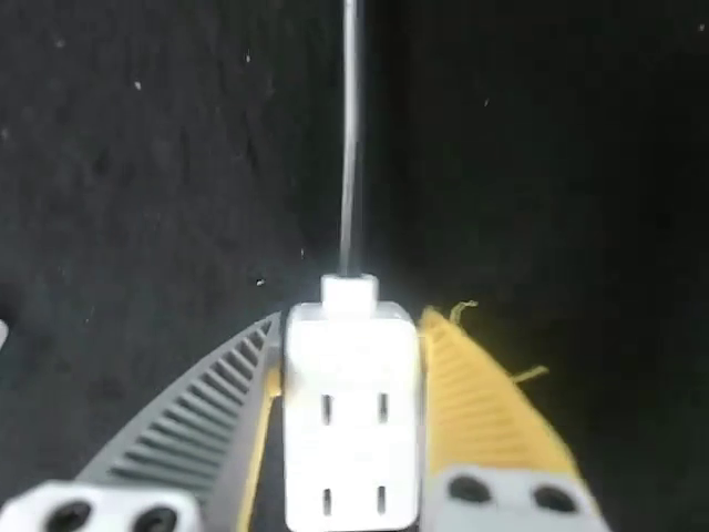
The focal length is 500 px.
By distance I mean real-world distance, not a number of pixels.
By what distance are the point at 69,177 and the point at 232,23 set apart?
0.06m

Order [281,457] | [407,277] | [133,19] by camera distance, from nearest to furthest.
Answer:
[133,19] → [407,277] → [281,457]

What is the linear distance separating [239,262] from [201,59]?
0.06 meters

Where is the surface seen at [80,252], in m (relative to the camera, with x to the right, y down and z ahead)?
(-0.076, -0.002, 0.148)

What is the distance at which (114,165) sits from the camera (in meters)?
0.14

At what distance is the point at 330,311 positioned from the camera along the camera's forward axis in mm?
121

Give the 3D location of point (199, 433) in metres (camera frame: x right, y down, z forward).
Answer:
(-0.025, 0.031, 0.090)

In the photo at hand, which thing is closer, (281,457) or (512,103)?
(512,103)

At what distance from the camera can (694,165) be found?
139mm

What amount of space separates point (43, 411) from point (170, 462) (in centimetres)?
11.2

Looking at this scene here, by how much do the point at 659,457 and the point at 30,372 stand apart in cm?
21.4

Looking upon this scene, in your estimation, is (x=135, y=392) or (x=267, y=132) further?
(x=135, y=392)

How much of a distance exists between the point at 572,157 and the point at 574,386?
0.246 ft

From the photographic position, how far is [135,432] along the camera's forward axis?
8.7 centimetres

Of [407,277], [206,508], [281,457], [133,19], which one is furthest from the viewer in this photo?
[281,457]

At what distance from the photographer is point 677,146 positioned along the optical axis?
0.449 ft

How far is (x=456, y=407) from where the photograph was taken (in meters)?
0.10

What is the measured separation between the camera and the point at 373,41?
127 mm

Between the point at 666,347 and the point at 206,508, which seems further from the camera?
the point at 666,347

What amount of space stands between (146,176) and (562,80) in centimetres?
11.3

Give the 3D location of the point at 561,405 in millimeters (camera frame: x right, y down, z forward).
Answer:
(72, 48, 167)

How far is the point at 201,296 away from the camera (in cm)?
15.3

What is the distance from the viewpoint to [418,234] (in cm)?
14.6
